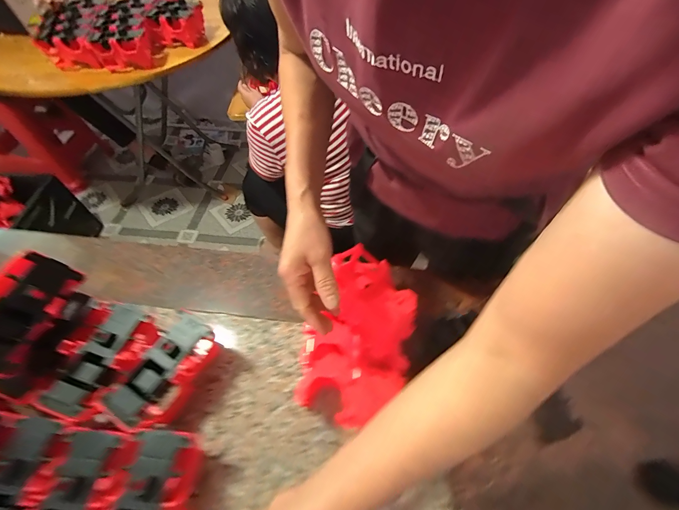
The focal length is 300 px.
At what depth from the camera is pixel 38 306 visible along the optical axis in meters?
0.42

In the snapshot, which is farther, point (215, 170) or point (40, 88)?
point (215, 170)

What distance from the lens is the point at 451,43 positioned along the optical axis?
0.15 meters

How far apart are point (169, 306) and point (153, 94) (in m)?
1.34

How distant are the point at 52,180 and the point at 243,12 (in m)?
1.16

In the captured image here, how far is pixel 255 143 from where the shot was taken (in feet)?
2.55

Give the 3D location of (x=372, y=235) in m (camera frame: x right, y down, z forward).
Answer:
(0.058, -0.034, 0.523)

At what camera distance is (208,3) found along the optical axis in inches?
50.29

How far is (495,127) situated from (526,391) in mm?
176

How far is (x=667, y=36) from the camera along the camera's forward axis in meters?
0.10

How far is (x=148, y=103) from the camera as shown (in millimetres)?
1427

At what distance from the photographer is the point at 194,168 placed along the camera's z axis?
1.64 meters

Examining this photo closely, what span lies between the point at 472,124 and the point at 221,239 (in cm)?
141.0

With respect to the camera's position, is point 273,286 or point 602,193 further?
point 273,286

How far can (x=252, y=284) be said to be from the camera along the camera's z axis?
0.57 metres

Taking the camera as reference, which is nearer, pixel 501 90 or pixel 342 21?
pixel 501 90

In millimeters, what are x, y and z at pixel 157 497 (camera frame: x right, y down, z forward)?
(-201, 269, 327)

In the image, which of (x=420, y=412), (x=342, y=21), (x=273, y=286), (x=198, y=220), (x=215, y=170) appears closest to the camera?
(x=342, y=21)

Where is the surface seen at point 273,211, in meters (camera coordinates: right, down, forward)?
(-0.245, -0.161, 1.099)

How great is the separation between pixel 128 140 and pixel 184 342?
138.6cm

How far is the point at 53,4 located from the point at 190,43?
49.7 cm

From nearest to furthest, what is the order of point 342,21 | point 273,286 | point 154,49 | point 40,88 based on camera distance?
point 342,21 < point 273,286 < point 40,88 < point 154,49

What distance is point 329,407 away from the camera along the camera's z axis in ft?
1.50
